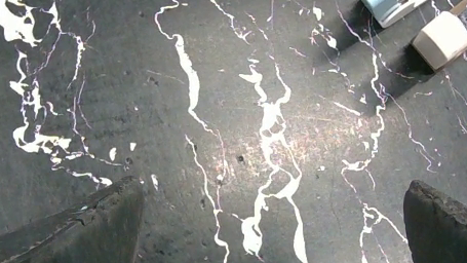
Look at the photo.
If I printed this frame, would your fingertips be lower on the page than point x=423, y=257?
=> no
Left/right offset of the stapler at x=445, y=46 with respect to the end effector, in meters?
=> 0.085 m right
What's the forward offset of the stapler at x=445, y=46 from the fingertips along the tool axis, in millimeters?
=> ~92 mm
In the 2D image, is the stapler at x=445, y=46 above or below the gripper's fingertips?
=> above
